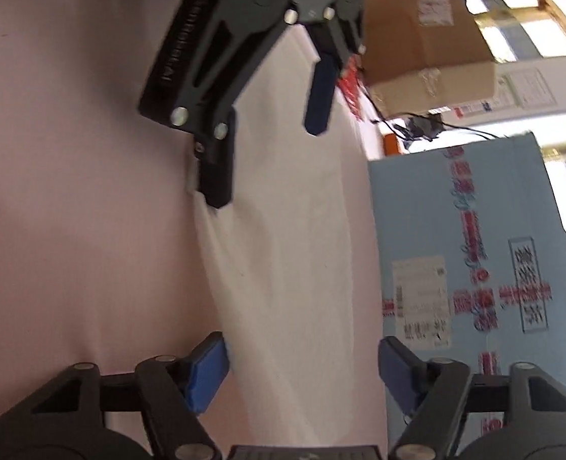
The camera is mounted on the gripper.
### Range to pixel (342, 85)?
51.4 cm

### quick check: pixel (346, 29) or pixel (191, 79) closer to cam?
pixel (191, 79)

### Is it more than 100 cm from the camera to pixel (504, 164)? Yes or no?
no

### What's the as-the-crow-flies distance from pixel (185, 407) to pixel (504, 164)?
55.4 cm

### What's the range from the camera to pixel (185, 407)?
7.1 cm

